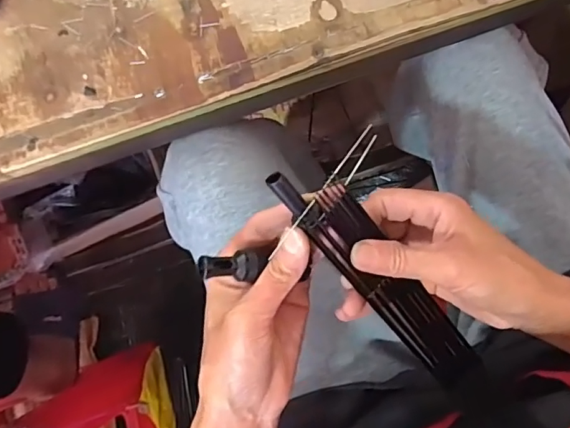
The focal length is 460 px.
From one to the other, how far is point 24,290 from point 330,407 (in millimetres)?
773

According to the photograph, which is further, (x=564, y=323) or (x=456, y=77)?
(x=456, y=77)

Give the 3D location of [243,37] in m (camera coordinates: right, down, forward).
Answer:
(-0.030, -0.142, 0.369)

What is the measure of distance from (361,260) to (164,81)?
0.220 metres

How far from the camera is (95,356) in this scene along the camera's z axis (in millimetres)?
1135

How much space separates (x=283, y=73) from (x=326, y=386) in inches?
10.42

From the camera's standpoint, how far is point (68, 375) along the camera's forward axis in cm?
97.7

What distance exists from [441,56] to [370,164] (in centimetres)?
66.1

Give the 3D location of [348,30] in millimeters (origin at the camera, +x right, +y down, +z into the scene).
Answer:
(52, -147, 353)

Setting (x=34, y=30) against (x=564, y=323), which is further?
(x=34, y=30)

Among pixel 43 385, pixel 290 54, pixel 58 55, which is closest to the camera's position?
pixel 290 54

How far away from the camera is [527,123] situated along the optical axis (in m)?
0.368

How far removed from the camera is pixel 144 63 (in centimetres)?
38.7

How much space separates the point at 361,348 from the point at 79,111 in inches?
12.25

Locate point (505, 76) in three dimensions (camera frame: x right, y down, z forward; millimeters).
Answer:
(191, -120, 363)

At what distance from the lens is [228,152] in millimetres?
411

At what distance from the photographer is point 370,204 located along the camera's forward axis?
0.953 ft

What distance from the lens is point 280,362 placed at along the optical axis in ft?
1.006

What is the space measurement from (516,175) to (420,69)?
135 mm

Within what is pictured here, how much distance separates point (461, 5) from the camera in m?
0.332

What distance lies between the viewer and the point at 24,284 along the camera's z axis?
39.38 inches

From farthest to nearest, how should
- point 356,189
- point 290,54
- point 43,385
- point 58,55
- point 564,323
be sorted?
point 356,189
point 43,385
point 58,55
point 290,54
point 564,323

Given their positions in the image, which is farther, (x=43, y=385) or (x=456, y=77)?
(x=43, y=385)
